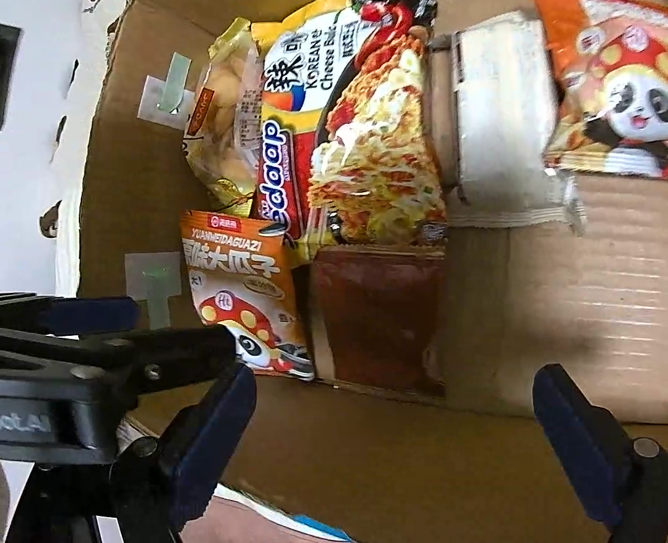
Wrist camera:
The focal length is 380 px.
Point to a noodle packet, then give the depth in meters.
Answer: (372,135), 0.172 m
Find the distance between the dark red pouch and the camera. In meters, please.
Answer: 0.188
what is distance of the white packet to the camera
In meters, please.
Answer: 0.145
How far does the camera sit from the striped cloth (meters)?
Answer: not in this picture
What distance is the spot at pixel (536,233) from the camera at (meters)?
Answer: 0.165
